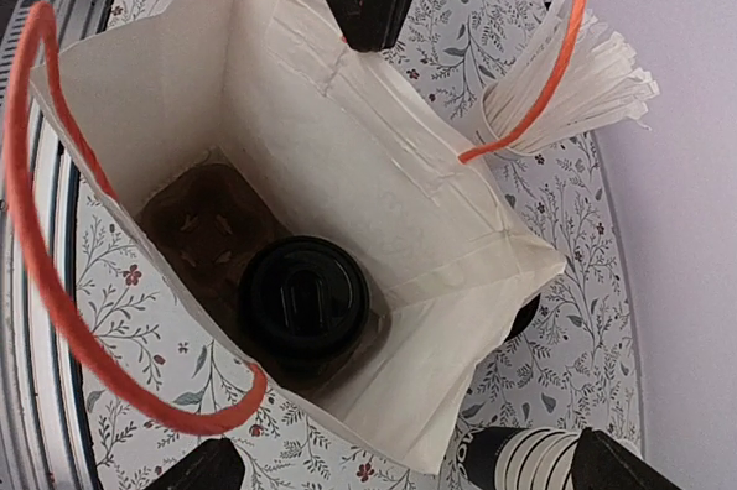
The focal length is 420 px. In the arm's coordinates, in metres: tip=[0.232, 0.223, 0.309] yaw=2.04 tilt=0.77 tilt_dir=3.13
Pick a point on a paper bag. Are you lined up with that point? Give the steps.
Paper bag: at (359, 152)
Where the gripper would land if lowered straight down: (266, 376)
Offset right in the picture ≈ 0.021 m
Offset up in the picture ≈ 0.127 m
Picture right, in the arm's axes = (cos(yaw), sin(yaw)) = (cos(2.04), sin(2.04)) = (-0.452, 0.892)
Picture up, in the arm's axes = (-sin(yaw), cos(yaw)) = (-0.892, -0.452)
Move = offset right × picture right + offset up × picture up = 0.021 × (-0.452, 0.892) + 0.127 × (-0.892, -0.452) = (-0.123, -0.039) m
Goal = tip + move = (0.232, 0.223) + (-0.123, -0.039) = (0.109, 0.184) m
Distance to move = √((-0.123)² + (-0.039)²) = 0.129 m
Lined up (within 0.02 m)? 0.129 ≥ 0.02, so no
